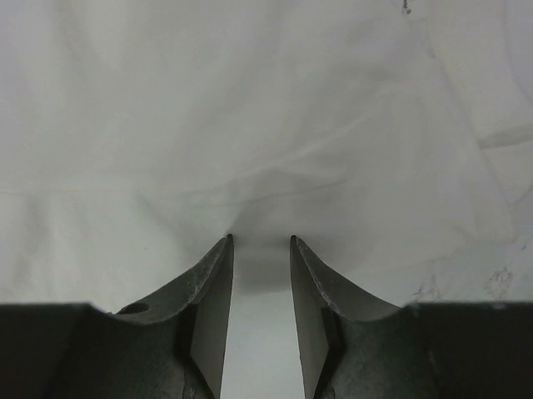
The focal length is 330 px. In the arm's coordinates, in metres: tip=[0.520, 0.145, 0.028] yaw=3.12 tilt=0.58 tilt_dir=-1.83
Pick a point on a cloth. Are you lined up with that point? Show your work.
Cloth: at (167, 126)
Where the gripper would land: (257, 234)
Gap right in the image ≈ -0.037 m
Gap up in the image ≈ 0.053 m
Image right, in the arm's axes = (cos(yaw), sin(yaw)) = (cos(3.12), sin(3.12)) = (-1.000, 0.022)
Image up, in the arm's axes = (-sin(yaw), cos(yaw)) = (-0.022, -1.000)
Move = gap right * image right + gap up * image up = -0.037 * (-1.000, 0.022) + 0.053 * (-0.022, -1.000) = (0.036, -0.054) m
Goal = tip + move = (0.520, 0.145) + (0.036, -0.054) = (0.556, 0.091) m
Distance to move = sqrt(0.036^2 + (-0.054)^2) = 0.065 m
Lined up (within 0.02 m)? 0.065 >= 0.02, so no
